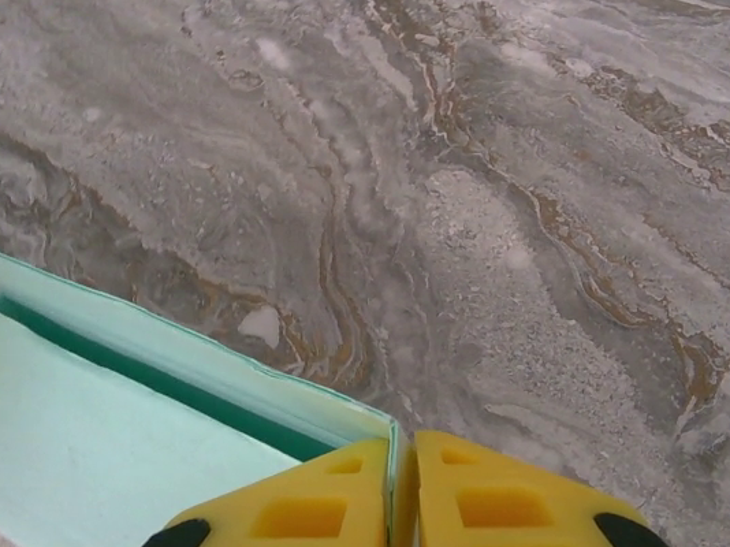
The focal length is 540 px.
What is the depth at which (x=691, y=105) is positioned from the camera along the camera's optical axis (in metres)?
0.288

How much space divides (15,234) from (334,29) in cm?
22.0

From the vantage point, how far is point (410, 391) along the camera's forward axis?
0.778 ft

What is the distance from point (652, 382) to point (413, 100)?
195mm

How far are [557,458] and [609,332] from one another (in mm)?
62

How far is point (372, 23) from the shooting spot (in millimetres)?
338

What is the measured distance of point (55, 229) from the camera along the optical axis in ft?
0.958

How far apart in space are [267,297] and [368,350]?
0.057 metres

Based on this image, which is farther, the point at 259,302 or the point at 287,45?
the point at 287,45

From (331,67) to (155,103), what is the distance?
10.8cm

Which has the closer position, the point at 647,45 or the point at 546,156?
the point at 546,156

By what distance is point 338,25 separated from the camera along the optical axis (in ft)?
1.115

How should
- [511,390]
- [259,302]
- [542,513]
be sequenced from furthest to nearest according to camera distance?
1. [259,302]
2. [511,390]
3. [542,513]

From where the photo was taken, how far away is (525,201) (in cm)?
27.2

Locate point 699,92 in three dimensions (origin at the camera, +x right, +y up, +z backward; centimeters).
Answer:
(19.2, 10.4, -29.2)

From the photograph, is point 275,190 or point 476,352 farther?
point 275,190

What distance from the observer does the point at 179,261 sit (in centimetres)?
27.6

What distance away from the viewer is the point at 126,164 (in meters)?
0.307

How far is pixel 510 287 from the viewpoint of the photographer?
25.3cm

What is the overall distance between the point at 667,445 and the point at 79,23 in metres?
0.424

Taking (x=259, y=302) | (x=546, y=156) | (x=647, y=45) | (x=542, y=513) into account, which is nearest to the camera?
(x=542, y=513)

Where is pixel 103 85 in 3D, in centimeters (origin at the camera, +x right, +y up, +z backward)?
(-16.2, 11.7, -33.5)

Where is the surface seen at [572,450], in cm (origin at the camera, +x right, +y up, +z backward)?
(8.7, -7.4, -22.0)
